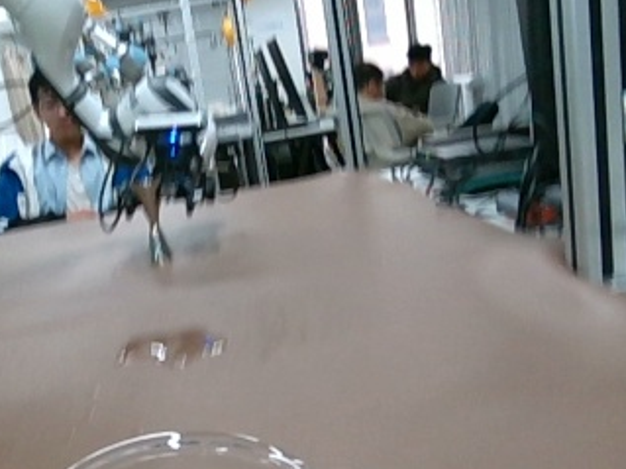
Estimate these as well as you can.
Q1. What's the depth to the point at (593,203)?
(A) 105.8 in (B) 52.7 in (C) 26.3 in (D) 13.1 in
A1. (C) 26.3 in

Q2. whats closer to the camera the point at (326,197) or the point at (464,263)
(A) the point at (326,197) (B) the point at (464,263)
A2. (B) the point at (464,263)

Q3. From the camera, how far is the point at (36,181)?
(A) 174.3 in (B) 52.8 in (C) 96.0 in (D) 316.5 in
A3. (C) 96.0 in

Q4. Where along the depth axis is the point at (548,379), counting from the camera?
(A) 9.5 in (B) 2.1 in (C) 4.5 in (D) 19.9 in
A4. (D) 19.9 in

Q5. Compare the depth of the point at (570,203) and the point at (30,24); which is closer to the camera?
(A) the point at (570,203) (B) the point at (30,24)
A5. (A) the point at (570,203)

